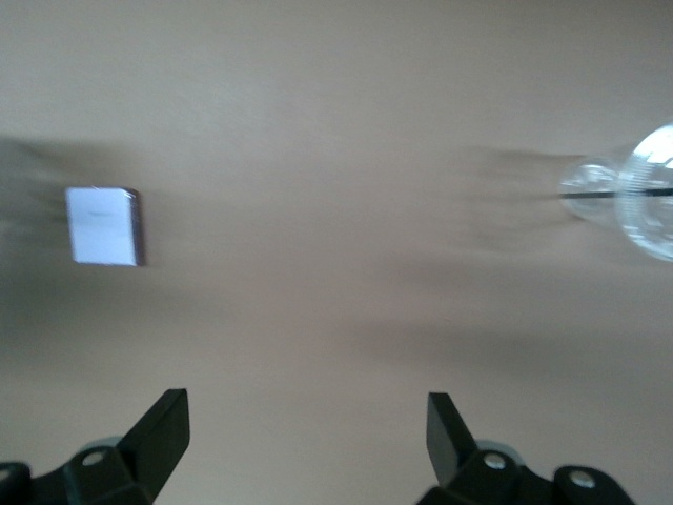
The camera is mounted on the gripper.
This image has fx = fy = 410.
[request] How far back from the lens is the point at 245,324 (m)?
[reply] 0.469 meters
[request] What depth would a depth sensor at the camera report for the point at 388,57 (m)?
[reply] 0.403 meters
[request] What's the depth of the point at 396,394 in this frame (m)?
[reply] 0.467 meters
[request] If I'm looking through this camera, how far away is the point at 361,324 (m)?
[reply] 0.456 meters
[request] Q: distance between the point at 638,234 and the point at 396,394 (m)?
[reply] 0.294 meters
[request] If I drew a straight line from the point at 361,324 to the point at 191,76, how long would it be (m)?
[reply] 0.322 meters
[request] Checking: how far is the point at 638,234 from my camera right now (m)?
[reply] 0.275 meters
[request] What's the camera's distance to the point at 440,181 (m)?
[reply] 0.419 meters
